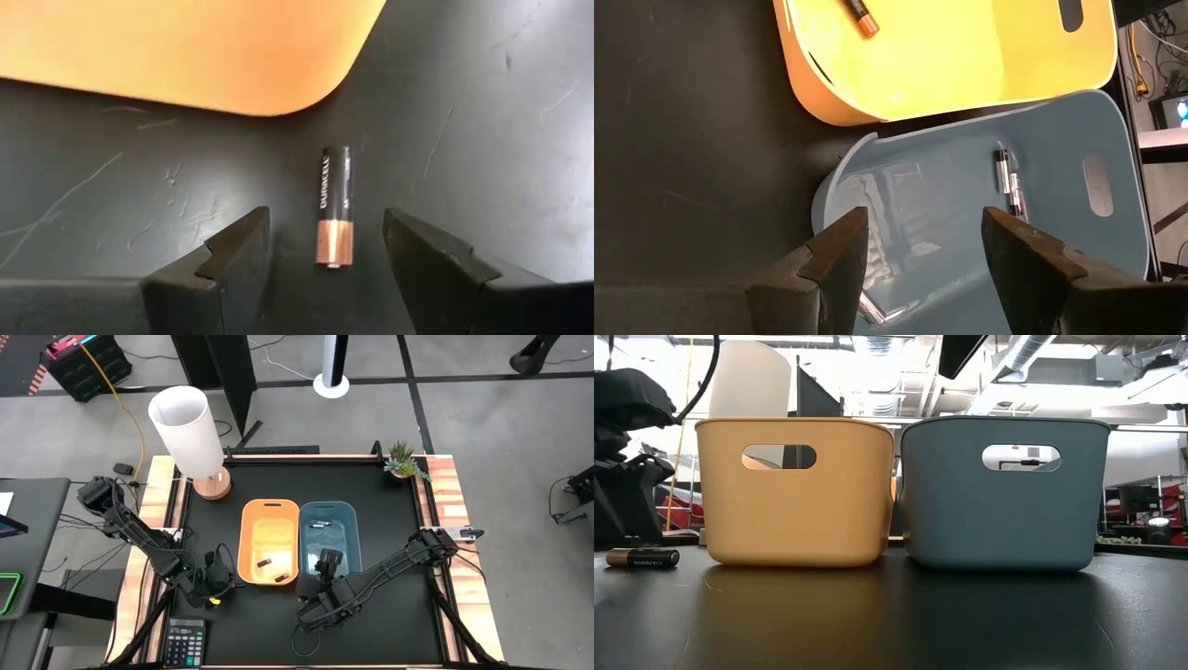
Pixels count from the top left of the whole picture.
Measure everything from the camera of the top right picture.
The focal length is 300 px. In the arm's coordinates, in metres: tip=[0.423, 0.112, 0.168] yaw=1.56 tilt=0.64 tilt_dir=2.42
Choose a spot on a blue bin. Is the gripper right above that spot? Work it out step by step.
Blue bin: pixel (966, 186)
Going straight down, the gripper lands at: (825, 208)
Gap right in the picture: about 0.149 m
Gap up in the picture: about 0.022 m
Picture right, in the arm's axes = (cos(yaw), sin(yaw)) = (cos(1.56), sin(1.56)) = (0.011, 1.000)
Picture up, in the arm's axes = (-sin(yaw), cos(yaw)) = (-1.000, 0.011)
Move = gap right * picture right + gap up * picture up = 0.149 * (0.011, 1.000) + 0.022 * (-1.000, 0.011) = (-0.020, 0.149) m
Goal = tip + move = (0.423, 0.112) + (-0.020, 0.149) = (0.403, 0.261) m
Distance to move = sqrt((-0.020)^2 + 0.149^2) = 0.150 m
Lined up (within 0.02 m)? 0.150 >= 0.02, so no
